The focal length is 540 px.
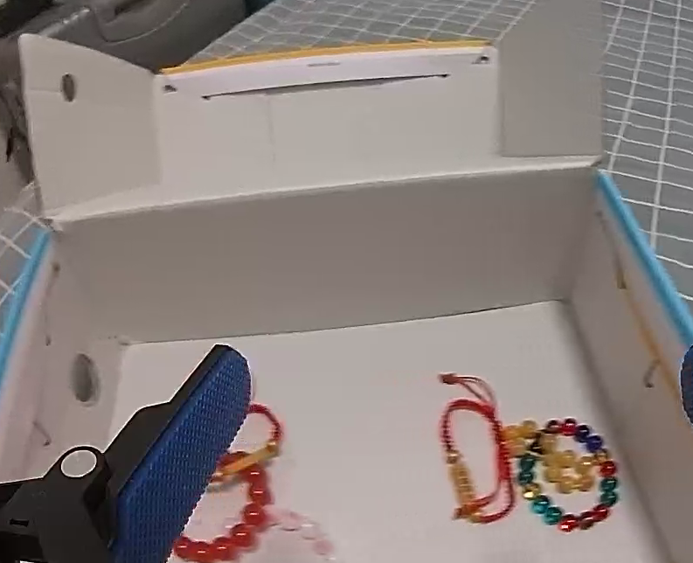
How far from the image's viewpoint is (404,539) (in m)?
0.265

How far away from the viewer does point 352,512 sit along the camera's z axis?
0.916 ft

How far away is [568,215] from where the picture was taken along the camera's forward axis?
29.6 centimetres

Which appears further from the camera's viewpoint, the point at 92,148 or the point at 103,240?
the point at 92,148

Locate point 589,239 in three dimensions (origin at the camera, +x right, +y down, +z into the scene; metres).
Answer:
(0.143, -0.023, 0.295)

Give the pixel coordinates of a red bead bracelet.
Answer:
[227, 544]

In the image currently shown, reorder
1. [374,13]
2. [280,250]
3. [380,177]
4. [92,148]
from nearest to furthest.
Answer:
1. [380,177]
2. [280,250]
3. [92,148]
4. [374,13]

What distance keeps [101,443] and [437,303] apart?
242 millimetres

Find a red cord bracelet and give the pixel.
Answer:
(468, 448)

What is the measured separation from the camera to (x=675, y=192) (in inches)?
16.41

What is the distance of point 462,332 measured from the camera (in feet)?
1.147

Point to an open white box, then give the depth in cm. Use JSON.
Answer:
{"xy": [329, 243], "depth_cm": 30.7}

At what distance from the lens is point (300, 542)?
27.0 centimetres

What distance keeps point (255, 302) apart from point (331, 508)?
13.4 cm

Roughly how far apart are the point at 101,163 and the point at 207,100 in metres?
0.154

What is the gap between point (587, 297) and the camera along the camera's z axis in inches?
12.33

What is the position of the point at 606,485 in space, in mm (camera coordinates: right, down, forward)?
(138, 120, 262)

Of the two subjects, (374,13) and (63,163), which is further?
(374,13)

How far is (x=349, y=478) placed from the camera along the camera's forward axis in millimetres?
293

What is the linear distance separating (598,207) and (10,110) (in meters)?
0.778
